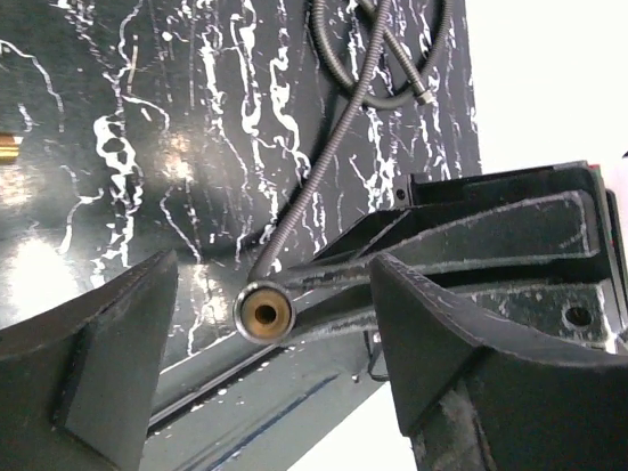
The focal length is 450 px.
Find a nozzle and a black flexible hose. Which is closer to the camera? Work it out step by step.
Nozzle: pixel (266, 314), depth ≈ 16.4 cm
Black flexible hose: pixel (415, 86), depth ≈ 54.1 cm
Depths: 16.4 < 54.1
Closer to the camera: nozzle
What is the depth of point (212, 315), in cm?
38.2
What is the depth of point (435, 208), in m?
0.196
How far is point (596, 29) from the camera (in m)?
0.600
